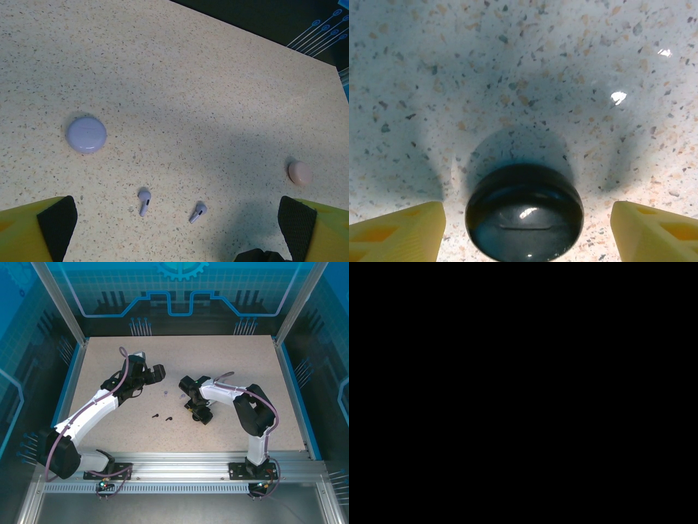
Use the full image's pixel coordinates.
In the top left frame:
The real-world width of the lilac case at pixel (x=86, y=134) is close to 4.8 cm.
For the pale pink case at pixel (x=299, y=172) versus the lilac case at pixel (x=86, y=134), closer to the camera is the lilac case.
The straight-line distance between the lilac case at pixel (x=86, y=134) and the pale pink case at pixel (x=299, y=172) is 39.1 cm.
